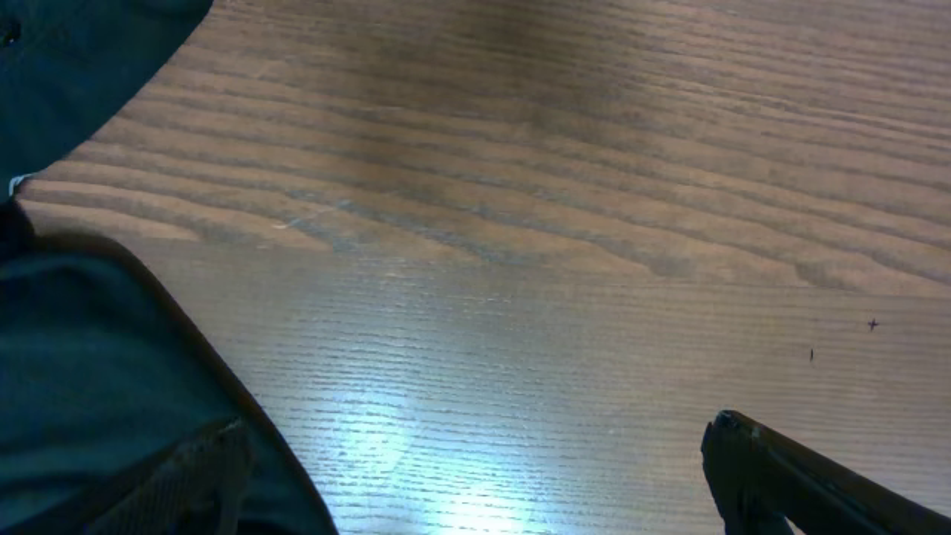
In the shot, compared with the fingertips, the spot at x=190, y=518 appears lower.
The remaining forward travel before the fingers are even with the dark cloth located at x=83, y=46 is 15.6 cm.
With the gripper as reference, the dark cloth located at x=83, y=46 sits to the left.
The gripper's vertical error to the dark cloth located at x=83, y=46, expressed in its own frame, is 6.7 cm up.
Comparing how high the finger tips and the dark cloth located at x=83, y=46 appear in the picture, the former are lower.
